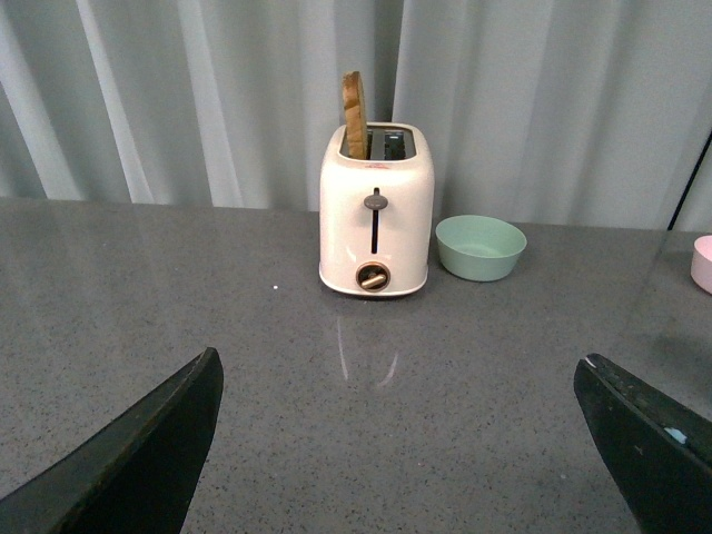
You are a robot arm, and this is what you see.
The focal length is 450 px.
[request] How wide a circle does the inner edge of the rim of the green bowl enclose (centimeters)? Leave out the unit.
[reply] 11.9
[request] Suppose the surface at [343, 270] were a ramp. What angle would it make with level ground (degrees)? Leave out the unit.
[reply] 89
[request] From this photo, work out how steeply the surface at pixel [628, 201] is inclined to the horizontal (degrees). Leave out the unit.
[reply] 87
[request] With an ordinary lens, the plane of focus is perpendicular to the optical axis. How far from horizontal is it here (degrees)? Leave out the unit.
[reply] 60
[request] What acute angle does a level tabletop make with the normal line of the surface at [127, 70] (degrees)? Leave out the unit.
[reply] 2
